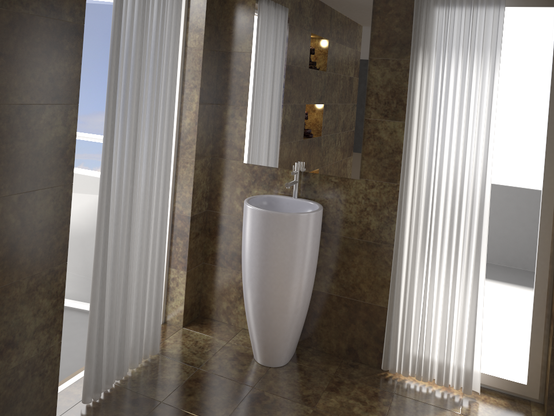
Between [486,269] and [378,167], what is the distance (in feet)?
8.89

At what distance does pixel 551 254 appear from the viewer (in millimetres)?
2771

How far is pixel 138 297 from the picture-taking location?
111 inches

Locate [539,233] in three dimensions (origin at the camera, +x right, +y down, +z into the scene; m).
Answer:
(1.40, 0.13, 2.75)

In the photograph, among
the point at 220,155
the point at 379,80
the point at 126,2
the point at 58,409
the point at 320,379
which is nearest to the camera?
the point at 126,2

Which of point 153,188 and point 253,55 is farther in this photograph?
point 253,55

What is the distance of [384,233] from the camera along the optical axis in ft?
9.80

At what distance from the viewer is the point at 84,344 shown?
10.5ft

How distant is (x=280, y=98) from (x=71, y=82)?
1332 mm

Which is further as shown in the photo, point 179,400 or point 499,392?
point 499,392

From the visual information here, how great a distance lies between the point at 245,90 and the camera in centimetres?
317

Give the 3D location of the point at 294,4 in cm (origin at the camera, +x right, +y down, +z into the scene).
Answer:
(11, -124, 291)

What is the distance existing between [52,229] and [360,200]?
5.45ft

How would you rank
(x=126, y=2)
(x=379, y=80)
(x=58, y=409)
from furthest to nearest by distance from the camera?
(x=379, y=80) > (x=58, y=409) > (x=126, y=2)

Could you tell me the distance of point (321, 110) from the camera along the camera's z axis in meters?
2.98

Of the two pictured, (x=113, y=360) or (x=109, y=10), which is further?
(x=109, y=10)

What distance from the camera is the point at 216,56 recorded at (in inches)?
125

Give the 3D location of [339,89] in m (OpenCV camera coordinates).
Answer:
(0.38, -0.70, 2.91)

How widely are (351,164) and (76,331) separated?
199 centimetres

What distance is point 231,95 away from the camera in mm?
3212

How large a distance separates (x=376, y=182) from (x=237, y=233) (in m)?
0.99

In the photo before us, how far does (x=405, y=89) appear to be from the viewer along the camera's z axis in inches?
109

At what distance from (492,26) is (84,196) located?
275 cm
